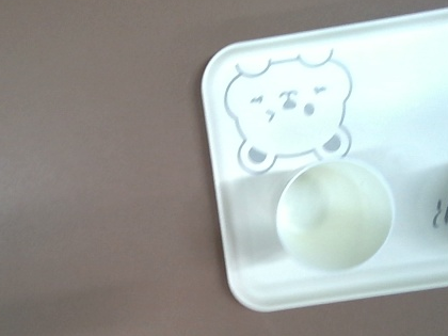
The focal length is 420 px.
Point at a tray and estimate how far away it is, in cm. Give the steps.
Pixel: (427, 81)
Endpoints: (353, 25), (390, 293)
Size in pixels = √((390 − 353)² + (293 − 25)²) = 271 px
True size ≈ 22.4 cm
Depth = focal length × true size / size in pixels = 420 × 22.4 / 271 = 34.7 cm
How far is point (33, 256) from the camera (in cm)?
36.8
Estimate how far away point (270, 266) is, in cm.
35.8
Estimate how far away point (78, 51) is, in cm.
33.9
